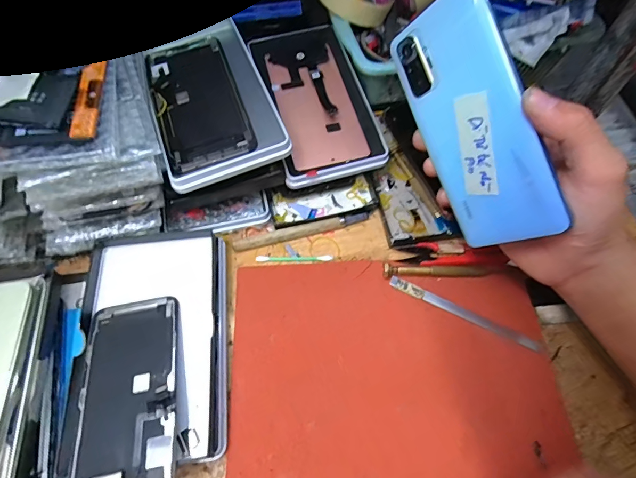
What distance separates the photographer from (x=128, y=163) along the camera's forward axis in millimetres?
271

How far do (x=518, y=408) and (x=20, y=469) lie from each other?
0.352 metres

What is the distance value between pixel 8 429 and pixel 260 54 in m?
0.382

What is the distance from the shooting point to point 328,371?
1.008 ft

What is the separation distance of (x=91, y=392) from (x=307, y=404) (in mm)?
157

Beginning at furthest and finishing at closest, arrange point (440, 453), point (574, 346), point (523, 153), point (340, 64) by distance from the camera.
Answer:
point (340, 64) → point (574, 346) → point (440, 453) → point (523, 153)

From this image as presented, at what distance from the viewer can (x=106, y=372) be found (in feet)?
0.925

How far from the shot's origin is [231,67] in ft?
1.171

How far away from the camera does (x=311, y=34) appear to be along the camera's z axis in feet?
1.347

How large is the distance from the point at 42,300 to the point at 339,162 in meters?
0.270

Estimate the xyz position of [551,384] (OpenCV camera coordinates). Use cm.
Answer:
(18.2, 11.3, 29.8)

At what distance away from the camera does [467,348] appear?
12.15 inches

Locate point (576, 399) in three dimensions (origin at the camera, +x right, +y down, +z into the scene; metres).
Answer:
(0.200, 0.124, 0.296)

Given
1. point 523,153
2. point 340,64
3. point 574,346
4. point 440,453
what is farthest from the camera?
point 340,64

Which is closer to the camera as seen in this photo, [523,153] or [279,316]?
[523,153]

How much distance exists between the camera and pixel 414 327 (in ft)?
1.050

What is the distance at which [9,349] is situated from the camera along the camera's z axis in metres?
0.285

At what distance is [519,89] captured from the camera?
0.220 meters

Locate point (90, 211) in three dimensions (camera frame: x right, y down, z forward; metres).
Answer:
(-0.181, -0.022, 0.304)

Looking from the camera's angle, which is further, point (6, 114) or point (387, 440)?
point (387, 440)

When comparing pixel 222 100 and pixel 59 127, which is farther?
pixel 222 100

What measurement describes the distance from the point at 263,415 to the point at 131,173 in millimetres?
203

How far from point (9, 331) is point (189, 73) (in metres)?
0.260
